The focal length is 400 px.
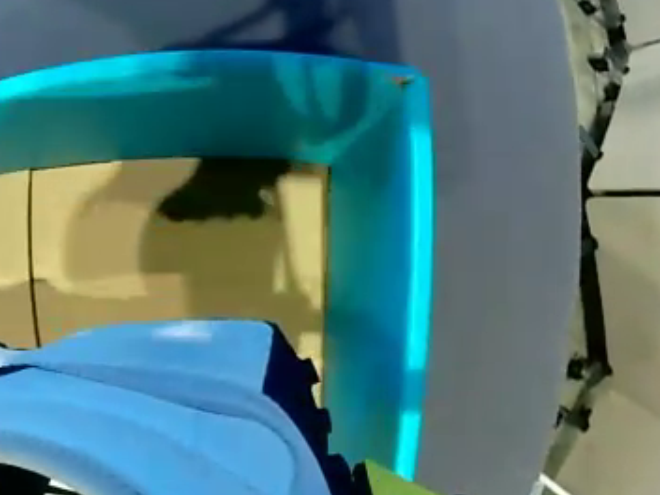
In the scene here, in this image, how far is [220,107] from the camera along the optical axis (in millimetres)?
156

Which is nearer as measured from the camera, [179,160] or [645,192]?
[179,160]

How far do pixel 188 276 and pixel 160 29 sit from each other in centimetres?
18.4

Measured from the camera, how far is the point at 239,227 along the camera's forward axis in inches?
9.96

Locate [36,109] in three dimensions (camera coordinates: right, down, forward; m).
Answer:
(-0.118, -0.062, 0.123)

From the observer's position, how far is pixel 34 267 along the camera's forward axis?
0.222 metres

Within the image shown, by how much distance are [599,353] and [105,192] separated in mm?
1704

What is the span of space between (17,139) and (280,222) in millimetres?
171

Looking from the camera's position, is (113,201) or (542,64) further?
(542,64)

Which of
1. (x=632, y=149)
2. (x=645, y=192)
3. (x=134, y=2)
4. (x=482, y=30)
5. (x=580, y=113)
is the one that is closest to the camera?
(x=134, y=2)

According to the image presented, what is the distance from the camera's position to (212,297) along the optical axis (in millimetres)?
251

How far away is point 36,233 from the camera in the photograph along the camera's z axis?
0.222 meters

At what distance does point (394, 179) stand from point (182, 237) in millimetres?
156

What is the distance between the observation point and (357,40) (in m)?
0.269

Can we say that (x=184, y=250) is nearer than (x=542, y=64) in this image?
Yes

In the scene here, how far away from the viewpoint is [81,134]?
168mm

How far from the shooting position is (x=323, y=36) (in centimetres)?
26.4

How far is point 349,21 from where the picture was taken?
26.8 centimetres

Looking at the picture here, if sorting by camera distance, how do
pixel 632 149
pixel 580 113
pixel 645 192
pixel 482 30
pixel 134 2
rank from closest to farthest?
pixel 134 2, pixel 482 30, pixel 645 192, pixel 632 149, pixel 580 113

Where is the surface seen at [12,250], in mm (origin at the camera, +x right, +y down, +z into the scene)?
(-226, -9, 217)

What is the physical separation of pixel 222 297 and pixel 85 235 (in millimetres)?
105

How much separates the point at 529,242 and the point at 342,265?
180 millimetres

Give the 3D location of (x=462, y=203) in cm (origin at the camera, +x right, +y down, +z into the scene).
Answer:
(10.0, -3.6, 29.0)
